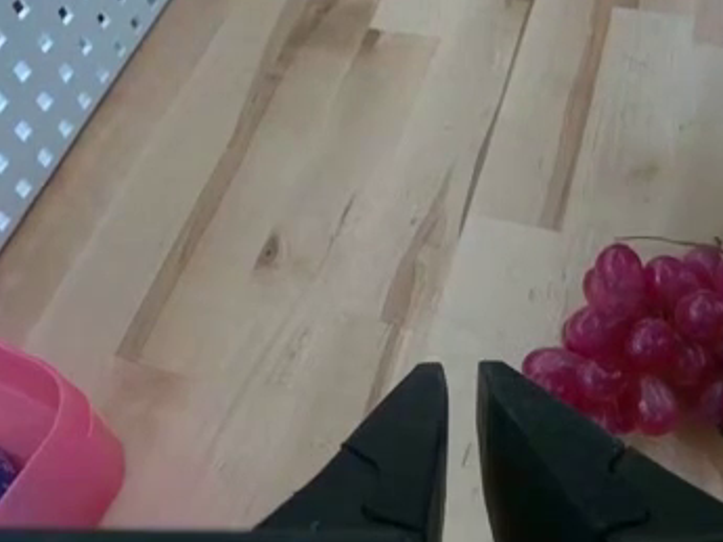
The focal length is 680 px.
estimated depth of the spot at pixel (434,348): 28.5 cm
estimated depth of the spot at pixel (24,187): 34.4 cm
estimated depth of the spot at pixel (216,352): 29.9 cm
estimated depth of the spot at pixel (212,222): 33.4 cm
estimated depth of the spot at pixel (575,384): 22.6 cm
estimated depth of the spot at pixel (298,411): 28.0 cm
